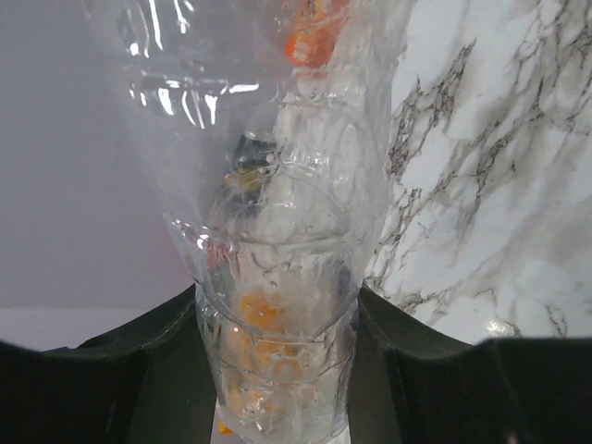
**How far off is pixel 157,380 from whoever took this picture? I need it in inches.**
Approx. 2.8 in.

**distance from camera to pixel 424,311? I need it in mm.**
Approx. 288 mm.

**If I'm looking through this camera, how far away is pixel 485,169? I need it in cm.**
Approx. 25.9 cm.

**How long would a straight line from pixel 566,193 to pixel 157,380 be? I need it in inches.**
Approx. 9.4 in.

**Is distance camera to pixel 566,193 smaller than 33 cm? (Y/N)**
Y.

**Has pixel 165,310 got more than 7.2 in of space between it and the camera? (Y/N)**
N.

